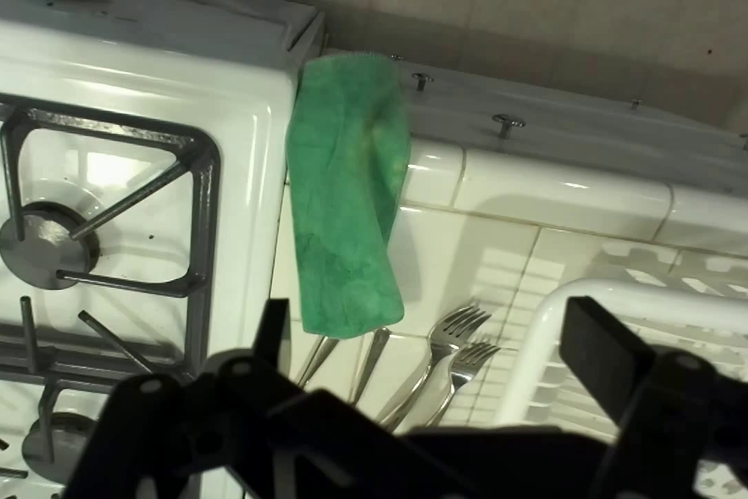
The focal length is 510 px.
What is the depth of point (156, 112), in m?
0.345
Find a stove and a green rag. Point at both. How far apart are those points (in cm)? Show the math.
Stove: pixel (86, 167), depth ≈ 38.5 cm
Green rag: pixel (348, 144), depth ≈ 33.0 cm
Difference across the image ≈ 19.7 cm
Depth difference = 38.5 - 33.0 = 5.5 cm
Distance = √(difference across the image² + depth difference²) = √(19.7² + 5.5²) = 20.5 cm
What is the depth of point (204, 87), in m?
0.336
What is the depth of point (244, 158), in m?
0.360
